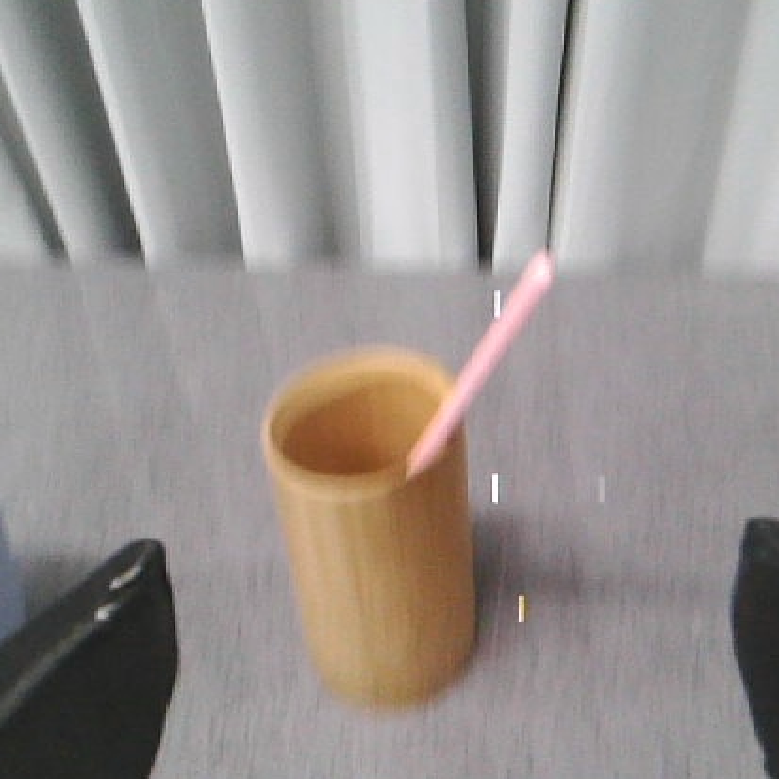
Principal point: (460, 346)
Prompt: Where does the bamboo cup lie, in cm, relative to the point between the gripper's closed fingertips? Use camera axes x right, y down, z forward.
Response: [-3.0, 4.1, 22.3]

